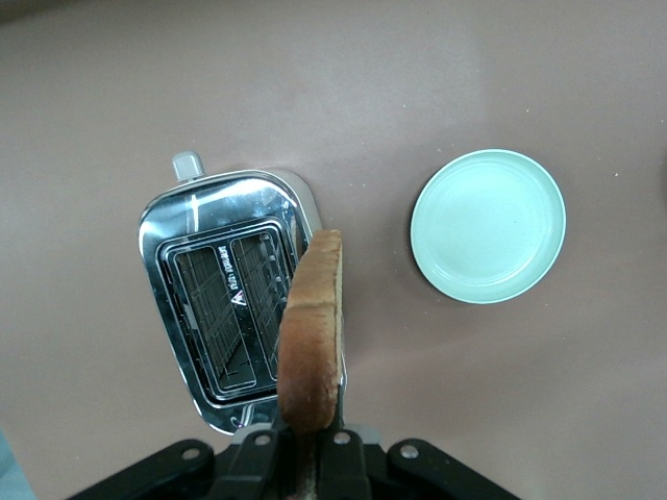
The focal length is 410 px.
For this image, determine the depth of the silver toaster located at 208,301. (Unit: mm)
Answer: 364mm.
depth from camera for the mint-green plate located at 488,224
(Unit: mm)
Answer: 529mm.
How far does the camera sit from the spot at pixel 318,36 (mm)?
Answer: 483mm.
